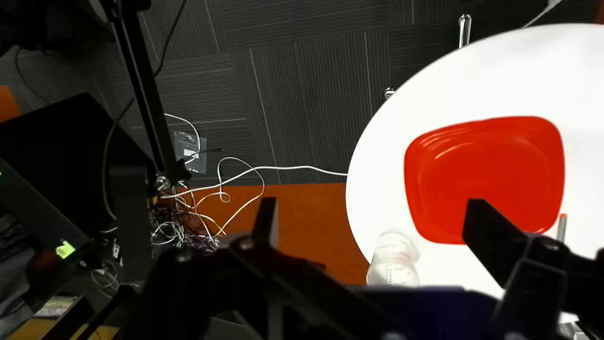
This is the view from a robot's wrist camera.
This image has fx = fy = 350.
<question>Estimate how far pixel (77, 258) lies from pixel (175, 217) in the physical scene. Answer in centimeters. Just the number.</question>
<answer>49.3</answer>
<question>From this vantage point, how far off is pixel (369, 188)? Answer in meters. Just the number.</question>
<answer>0.648</answer>
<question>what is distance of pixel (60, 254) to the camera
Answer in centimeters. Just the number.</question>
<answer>145.3</answer>
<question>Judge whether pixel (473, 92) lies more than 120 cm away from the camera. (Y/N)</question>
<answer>N</answer>
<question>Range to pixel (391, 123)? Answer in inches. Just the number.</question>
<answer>22.9</answer>
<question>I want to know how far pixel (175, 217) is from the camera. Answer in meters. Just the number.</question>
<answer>1.935</answer>
